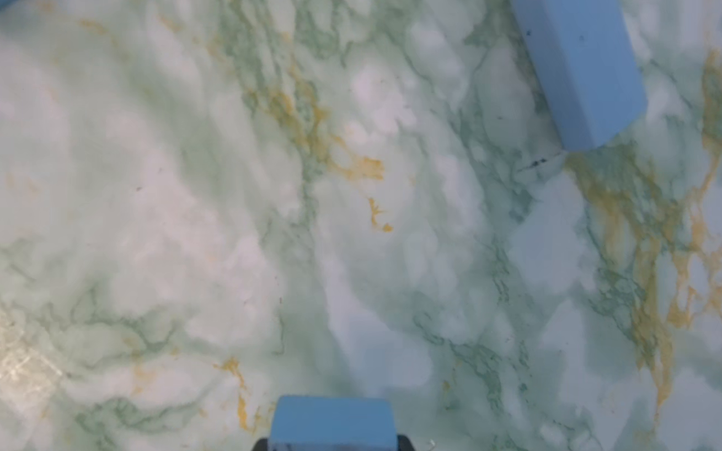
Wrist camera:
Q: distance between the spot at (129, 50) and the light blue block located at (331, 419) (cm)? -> 10.8 centimeters
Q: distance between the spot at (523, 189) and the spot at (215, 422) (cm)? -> 14.5 centimeters
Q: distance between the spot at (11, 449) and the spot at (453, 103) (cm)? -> 18.1 centimeters
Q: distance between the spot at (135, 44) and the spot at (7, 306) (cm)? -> 8.0 centimeters
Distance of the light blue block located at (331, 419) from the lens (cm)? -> 8.2 centimeters
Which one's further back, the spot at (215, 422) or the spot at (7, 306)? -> The spot at (215, 422)
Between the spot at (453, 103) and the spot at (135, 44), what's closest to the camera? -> The spot at (135, 44)
